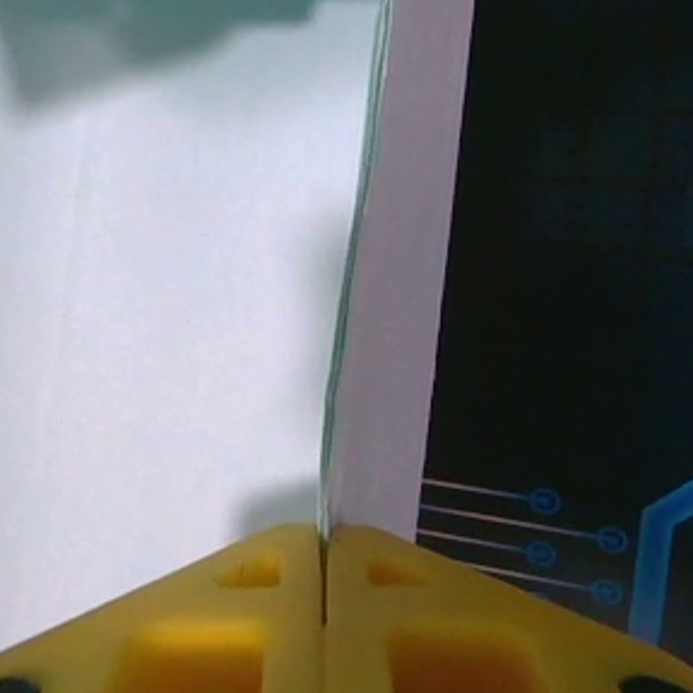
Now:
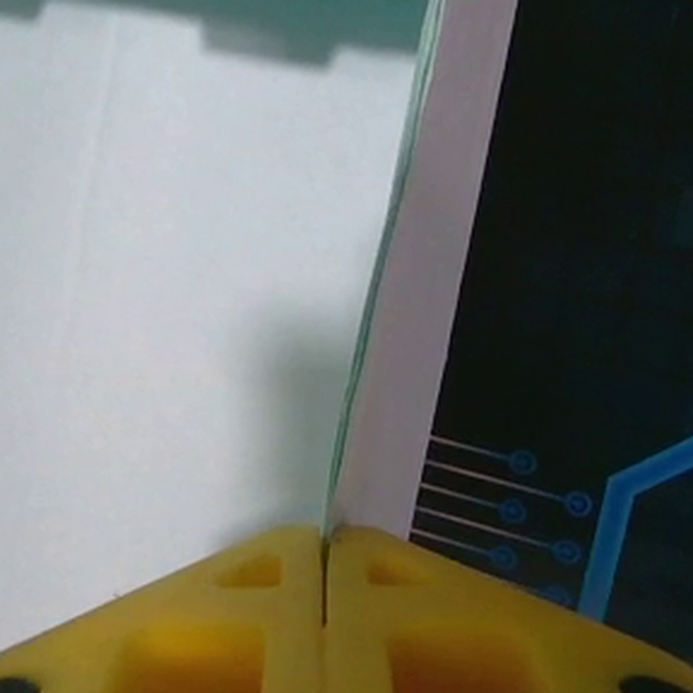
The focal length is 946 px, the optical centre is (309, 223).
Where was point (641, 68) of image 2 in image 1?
[621, 54]
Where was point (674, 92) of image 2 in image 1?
[664, 77]
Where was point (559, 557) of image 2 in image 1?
[598, 598]
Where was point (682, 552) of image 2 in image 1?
out of view
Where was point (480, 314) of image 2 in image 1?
[476, 346]
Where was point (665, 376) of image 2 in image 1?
[692, 394]
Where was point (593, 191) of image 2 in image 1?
[584, 198]
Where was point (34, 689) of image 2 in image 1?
on the gripper
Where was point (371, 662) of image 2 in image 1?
on the gripper
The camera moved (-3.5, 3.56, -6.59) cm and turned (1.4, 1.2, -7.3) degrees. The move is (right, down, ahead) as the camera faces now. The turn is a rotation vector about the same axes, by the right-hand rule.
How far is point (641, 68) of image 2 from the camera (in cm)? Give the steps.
Match in image 1: (621, 54)
Lens distortion: small
With the camera's turn undone = (621, 54) rotated by (-1.4, -1.2, 7.3) degrees = (615, 118)
Parallax in y = 118 - 68 = 50 px
Pixels from centre = 118 - 223 = -105 px
Depth = (focal length × move down - pixels from centre × move ahead) / parallax = (946 × 3.56 - (-105) × (-6.59)) / 50 = (3367.76 - 691.95) / 50 = 2675.81 / 50 = 53.5 cm
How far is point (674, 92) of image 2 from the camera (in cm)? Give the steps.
Match in image 1: (664, 77)
Lens distortion: small
With the camera's turn undone = (664, 77) rotated by (-1.4, -1.2, 7.3) degrees = (655, 146)
Parallax in y = 146 - 92 = 54 px
Pixels from centre = 146 - 223 = -77 px
Depth = (focal length × move down - pixels from centre × move ahead) / parallax = (946 × 3.56 - (-77) × (-6.59)) / 54 = (3367.76 - 507.43) / 54 = 2860.33 / 54 = 53.0 cm
